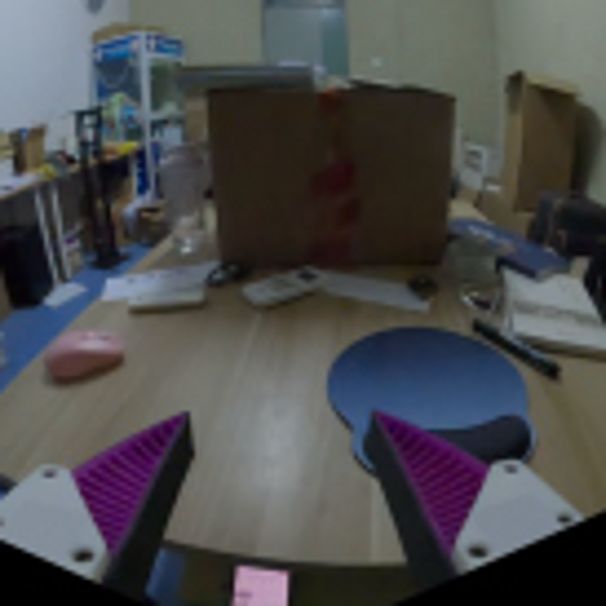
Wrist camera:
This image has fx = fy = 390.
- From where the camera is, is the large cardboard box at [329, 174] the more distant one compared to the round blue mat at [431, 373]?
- yes
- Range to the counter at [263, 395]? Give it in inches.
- 15.6 inches
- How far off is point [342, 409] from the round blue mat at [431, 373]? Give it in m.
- 0.116 meters
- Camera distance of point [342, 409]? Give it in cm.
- 37.0 centimeters
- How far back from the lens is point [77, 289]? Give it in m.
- 2.222 meters
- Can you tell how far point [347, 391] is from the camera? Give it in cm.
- 39.5 centimeters
